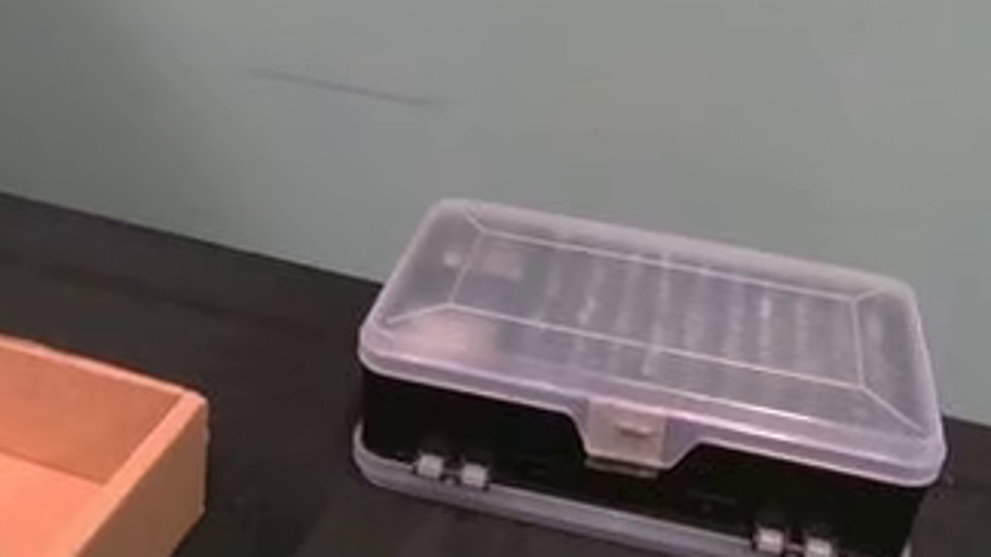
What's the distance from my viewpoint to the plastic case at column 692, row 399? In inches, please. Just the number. 12.3
